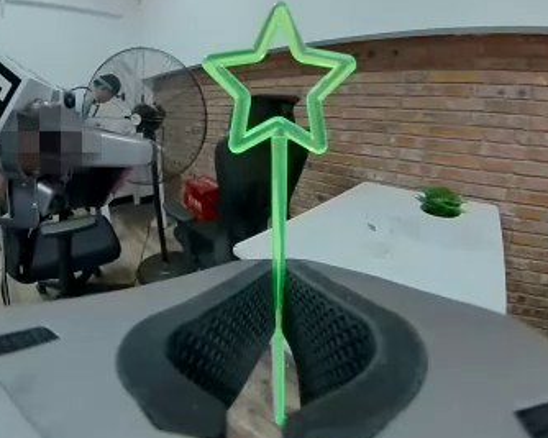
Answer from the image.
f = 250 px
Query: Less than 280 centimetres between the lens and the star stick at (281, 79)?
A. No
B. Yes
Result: B
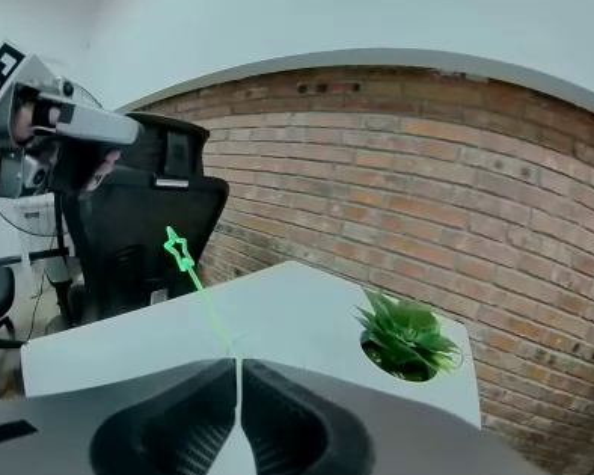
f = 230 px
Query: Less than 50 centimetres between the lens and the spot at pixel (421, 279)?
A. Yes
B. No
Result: B
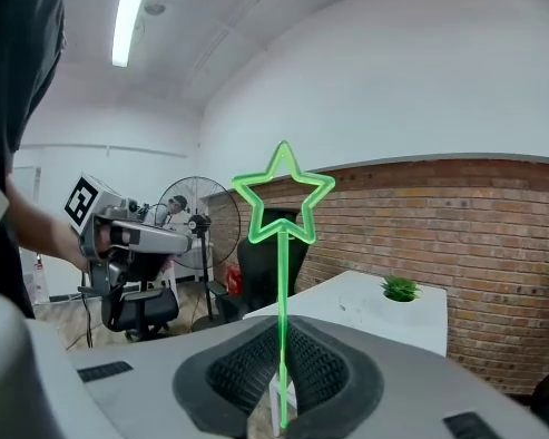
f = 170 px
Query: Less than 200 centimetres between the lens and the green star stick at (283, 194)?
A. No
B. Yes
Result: B
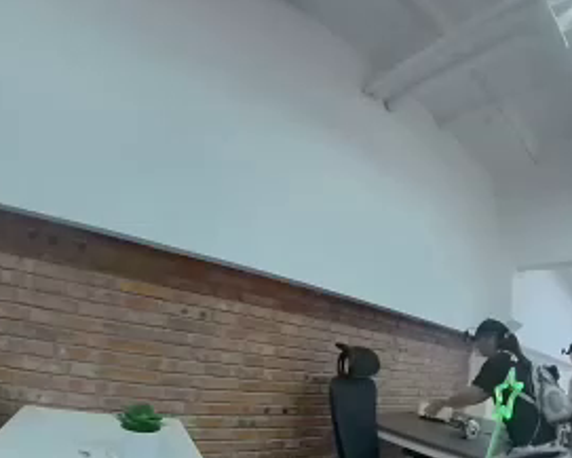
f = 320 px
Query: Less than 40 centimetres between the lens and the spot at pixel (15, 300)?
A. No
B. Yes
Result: A
